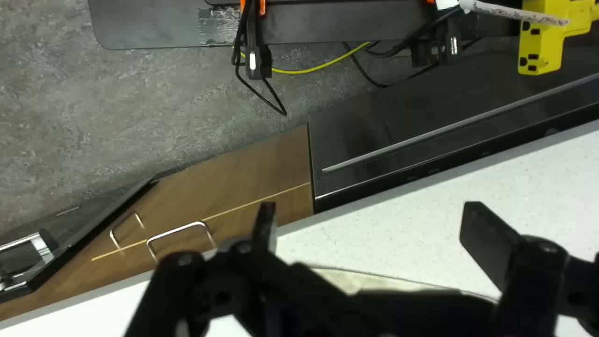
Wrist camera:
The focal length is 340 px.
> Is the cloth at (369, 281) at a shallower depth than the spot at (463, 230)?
no
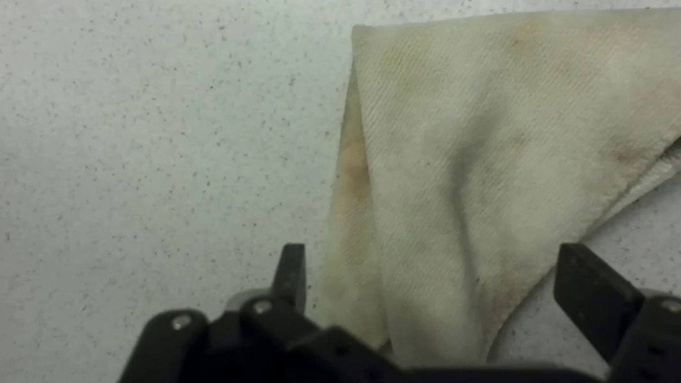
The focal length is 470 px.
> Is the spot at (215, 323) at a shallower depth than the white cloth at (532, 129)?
yes
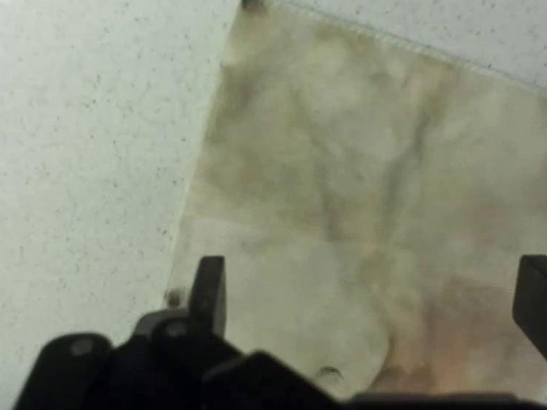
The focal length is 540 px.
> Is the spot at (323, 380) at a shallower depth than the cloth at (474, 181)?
no
